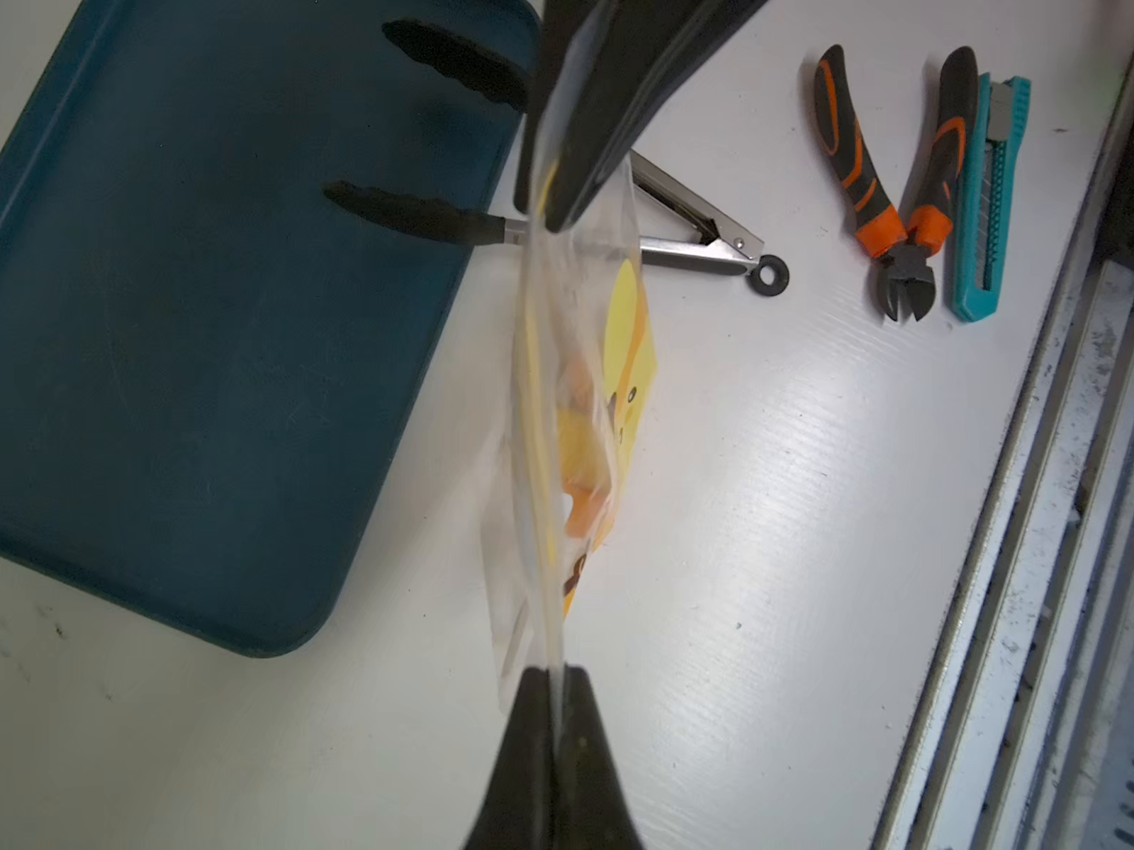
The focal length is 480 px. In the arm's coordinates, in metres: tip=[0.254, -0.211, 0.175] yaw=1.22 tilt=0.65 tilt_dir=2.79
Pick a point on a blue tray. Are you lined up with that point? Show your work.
Blue tray: pixel (158, 367)
Going straight down, the gripper lands at: (555, 583)
Offset right in the image ≈ -0.219 m
Offset up in the image ≈ 0.109 m
Image right, in the arm's axes = (cos(yaw), sin(yaw)) = (cos(1.22), sin(1.22)) = (0.344, 0.939)
Image up, in the arm's axes = (-sin(yaw), cos(yaw)) = (-0.939, 0.344)
Move = offset right × image right + offset up × image up = -0.219 × (0.344, 0.939) + 0.109 × (-0.939, 0.344) = (-0.178, -0.168) m
New position = tip + move = (0.254, -0.211) + (-0.178, -0.168) = (0.076, -0.379) m
Length of the move = √((-0.178)² + (-0.168)²) = 0.245 m
Lined up (within 0.02 m)? 0.245 ≥ 0.02, so no
